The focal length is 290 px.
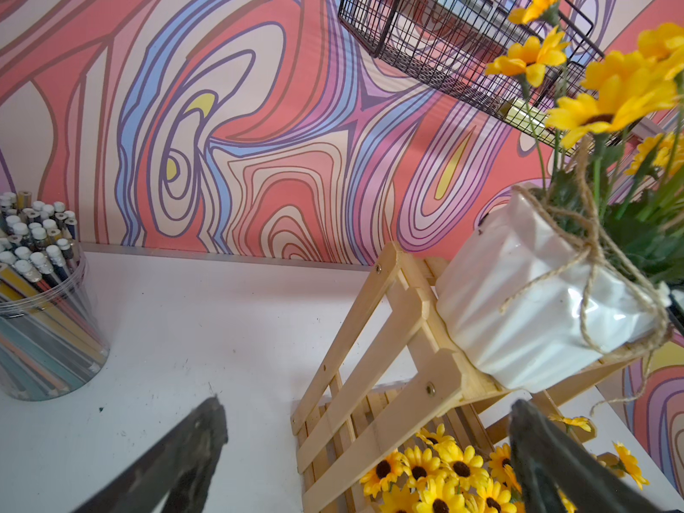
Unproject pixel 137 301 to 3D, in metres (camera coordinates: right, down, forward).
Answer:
(-0.281, 0.057, 0.418)

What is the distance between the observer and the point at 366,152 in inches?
19.53

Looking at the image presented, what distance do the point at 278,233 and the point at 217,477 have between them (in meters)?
0.353

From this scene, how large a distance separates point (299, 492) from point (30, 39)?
1.745 feet

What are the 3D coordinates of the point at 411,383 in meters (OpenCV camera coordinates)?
(0.041, 0.069, 0.164)

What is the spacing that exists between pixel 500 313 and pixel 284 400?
332 millimetres

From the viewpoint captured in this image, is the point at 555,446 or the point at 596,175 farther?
the point at 596,175

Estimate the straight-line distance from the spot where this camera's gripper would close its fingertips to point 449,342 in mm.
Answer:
90

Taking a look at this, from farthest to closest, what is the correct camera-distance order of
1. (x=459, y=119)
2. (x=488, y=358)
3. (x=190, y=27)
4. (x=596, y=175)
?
(x=459, y=119) > (x=190, y=27) > (x=488, y=358) > (x=596, y=175)

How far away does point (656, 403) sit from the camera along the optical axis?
0.581 m

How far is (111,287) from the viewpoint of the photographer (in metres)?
0.418

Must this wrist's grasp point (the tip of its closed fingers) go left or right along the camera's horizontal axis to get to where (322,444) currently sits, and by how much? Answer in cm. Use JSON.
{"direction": "left", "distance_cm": 2.5}

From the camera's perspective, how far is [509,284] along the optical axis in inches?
5.31

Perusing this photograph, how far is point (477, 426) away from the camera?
1.422 ft

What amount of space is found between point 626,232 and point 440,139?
452mm

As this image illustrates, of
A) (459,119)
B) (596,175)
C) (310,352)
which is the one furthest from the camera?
(459,119)

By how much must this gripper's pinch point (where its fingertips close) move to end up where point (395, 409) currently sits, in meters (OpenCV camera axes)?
(0.027, 0.040, 0.081)

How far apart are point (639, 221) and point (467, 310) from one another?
0.081 metres

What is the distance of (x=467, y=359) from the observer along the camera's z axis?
6.44 inches

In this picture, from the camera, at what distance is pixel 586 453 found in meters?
0.065

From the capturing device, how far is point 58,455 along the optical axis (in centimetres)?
29.2

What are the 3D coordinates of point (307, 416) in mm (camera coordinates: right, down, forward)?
(-38, 170, 331)

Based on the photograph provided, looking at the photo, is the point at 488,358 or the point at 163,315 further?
the point at 163,315

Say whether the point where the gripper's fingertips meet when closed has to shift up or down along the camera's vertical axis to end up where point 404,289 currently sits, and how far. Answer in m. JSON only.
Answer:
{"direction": "up", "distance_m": 0.030}

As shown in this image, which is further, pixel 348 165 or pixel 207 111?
pixel 348 165

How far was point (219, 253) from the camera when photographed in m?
0.545

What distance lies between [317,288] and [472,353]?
1.335 ft
